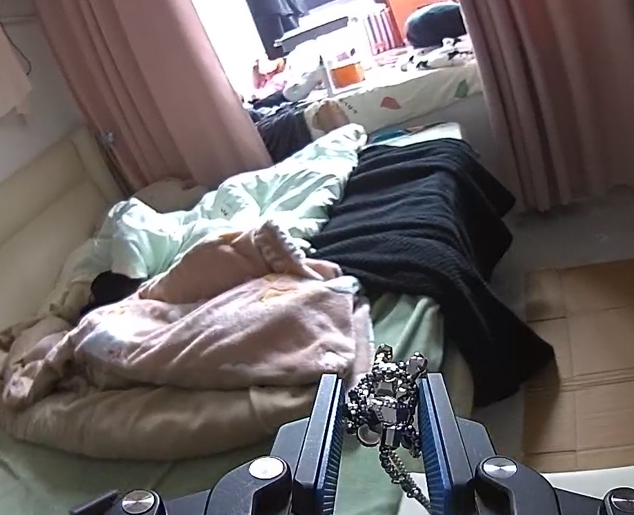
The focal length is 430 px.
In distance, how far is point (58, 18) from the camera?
5.491 feet

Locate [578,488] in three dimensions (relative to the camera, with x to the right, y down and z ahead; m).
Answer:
(0.255, 0.233, 0.320)

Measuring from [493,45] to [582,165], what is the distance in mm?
553

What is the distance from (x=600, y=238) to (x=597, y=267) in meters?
0.16

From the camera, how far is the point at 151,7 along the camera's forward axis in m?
1.52

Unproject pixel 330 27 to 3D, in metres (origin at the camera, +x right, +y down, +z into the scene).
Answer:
(0.028, -0.947, 1.576)

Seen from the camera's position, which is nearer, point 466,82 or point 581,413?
point 581,413

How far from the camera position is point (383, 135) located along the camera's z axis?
61.33 inches

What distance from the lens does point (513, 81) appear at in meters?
1.21

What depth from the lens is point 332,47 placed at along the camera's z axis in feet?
5.56

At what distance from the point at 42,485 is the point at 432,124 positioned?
1.67m

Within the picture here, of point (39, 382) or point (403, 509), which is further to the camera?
point (39, 382)

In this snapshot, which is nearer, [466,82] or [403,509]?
[403,509]

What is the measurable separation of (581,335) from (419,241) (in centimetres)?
57.9

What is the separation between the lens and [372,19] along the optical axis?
2.03m

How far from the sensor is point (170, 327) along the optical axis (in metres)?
0.70

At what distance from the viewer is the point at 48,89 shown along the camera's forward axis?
190.3 centimetres
